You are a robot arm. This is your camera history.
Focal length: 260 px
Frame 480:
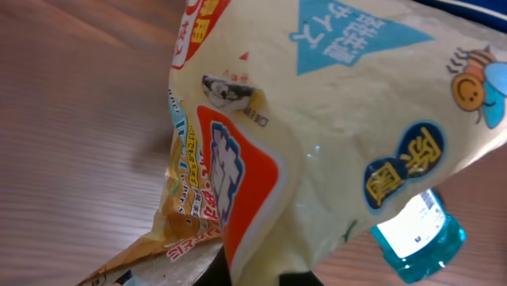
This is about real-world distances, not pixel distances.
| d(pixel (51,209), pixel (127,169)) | 6.3 cm. |
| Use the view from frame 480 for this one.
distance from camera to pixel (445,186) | 27.3 cm. |
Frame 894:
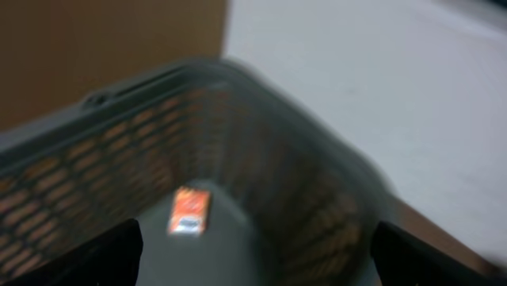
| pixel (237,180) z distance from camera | 43.2 cm. |
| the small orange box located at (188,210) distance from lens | 43.9 cm. |
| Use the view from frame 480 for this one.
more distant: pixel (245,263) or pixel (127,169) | Pixel (127,169). |
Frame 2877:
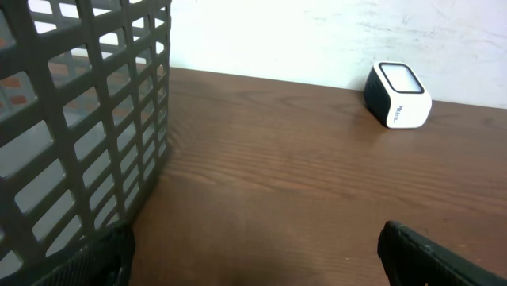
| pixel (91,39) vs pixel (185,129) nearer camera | Pixel (91,39). |
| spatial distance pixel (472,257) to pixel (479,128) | 35.7 cm. |
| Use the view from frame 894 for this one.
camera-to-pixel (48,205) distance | 27.8 cm. |
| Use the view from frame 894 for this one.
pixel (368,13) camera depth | 44.0 cm. |
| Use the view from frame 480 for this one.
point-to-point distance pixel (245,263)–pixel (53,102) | 19.3 cm. |
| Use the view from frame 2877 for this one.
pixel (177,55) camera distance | 57.0 cm. |
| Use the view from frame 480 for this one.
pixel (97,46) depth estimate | 18.2 cm. |
